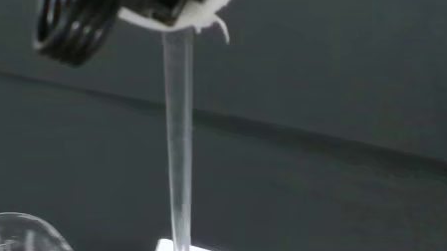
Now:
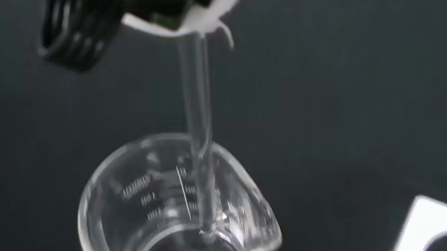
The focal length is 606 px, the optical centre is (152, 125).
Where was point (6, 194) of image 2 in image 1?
out of view
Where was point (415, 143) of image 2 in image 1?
[169, 222]
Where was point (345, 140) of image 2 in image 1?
[124, 224]
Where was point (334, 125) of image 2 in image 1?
[115, 214]
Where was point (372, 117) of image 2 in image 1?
[141, 207]
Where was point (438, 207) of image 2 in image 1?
[173, 244]
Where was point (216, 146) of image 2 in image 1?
[37, 218]
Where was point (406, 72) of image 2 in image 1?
[161, 176]
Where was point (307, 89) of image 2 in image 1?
[96, 190]
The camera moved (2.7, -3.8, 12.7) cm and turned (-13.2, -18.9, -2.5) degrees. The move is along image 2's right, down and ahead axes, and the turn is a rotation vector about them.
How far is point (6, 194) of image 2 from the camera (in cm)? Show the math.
Same point in image 1: out of view, so can't triangulate
Depth ≈ 35.6 cm
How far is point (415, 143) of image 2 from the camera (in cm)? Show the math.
Same point in image 1: (169, 222)
Lens distortion: small
Without the rotation = (169, 222) rotated by (13.2, 18.9, 2.5) degrees = (377, 87)
Parallax in y = 87 - 143 = -56 px
Pixels from centre = 87 - 125 = -38 px
Depth = (focal length · move down - pixels from centre · move ahead) / parallax = (606 · (-3.8) - (-38) · 12.7) / (-56) = (-2302.8 - (-482.6)) / (-56) = -1820.2 / (-56) = 32.5 cm
